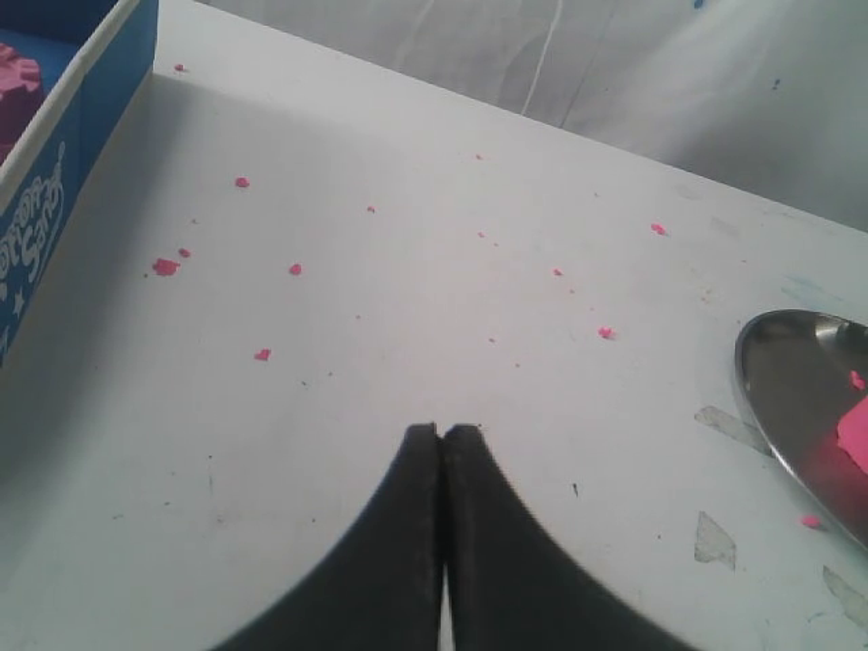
Q1. the pink dough at (22, 94) less than 90 centimeters from the end effector fingertips
(Y/N)
A1. Y.

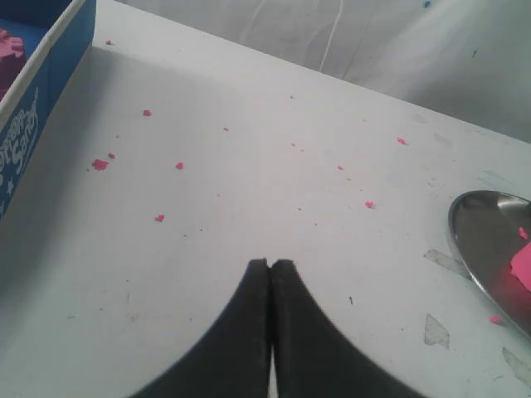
Q2. the pink dough at (13, 61) less than 20 centimeters from the end effector fingertips
(Y/N)
A2. N.

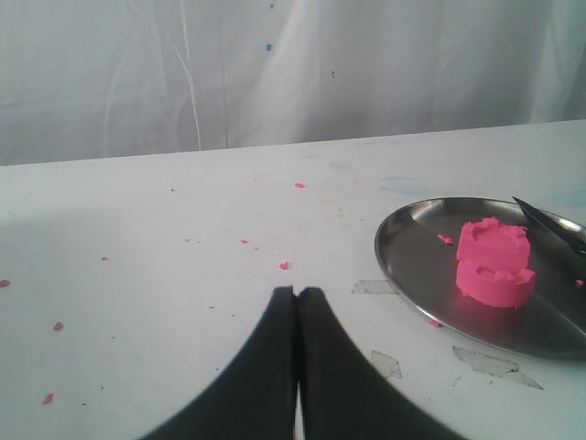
Q3. the pink dough at (495, 245) less than 28 centimeters from the end effector fingertips
(Y/N)
A3. N.

